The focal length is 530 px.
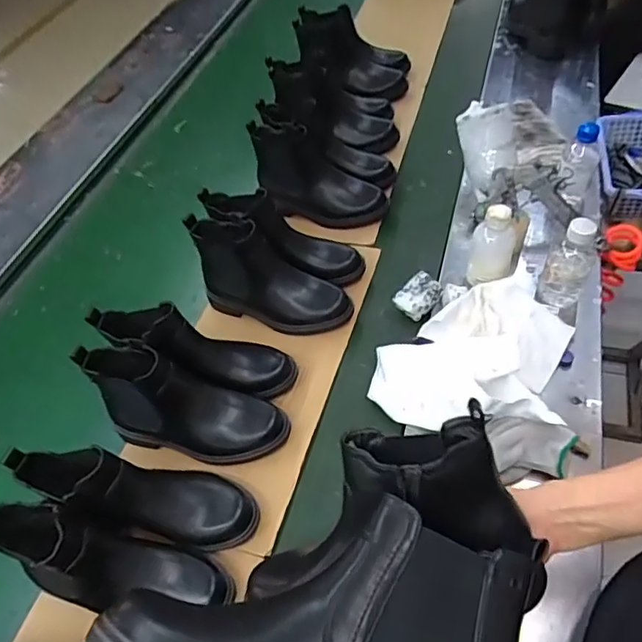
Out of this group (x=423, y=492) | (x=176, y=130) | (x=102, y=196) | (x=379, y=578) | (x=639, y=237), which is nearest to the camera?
(x=379, y=578)

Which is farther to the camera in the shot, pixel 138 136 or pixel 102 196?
pixel 138 136

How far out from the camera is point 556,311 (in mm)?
742

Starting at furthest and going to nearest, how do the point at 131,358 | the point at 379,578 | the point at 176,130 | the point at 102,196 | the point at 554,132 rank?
the point at 176,130 > the point at 102,196 > the point at 554,132 > the point at 131,358 > the point at 379,578

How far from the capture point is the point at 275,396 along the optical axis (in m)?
0.735

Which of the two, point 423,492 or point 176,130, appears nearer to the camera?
point 423,492

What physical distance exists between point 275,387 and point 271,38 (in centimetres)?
93.4

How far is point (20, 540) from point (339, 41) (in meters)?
1.138

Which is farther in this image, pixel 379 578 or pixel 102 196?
pixel 102 196

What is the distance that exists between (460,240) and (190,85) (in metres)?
0.880

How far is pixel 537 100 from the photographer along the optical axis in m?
1.113

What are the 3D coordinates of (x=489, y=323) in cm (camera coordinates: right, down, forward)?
(22.9, 0.4, 71.0)

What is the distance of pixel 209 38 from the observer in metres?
1.507

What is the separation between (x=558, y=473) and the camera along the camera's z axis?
58.4 cm

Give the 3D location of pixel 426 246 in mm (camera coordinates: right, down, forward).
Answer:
(198, -139, 989)

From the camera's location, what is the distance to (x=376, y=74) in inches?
46.99

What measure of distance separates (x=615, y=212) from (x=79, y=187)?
3.430 feet

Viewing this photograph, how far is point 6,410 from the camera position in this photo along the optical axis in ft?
2.614

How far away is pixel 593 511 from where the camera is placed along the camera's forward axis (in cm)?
42.0

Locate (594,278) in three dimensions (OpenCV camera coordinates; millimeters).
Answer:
(392, -60, 747)

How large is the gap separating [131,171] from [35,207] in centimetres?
20.9

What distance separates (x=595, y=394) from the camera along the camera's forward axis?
2.191 ft

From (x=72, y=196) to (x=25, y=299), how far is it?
0.273 m
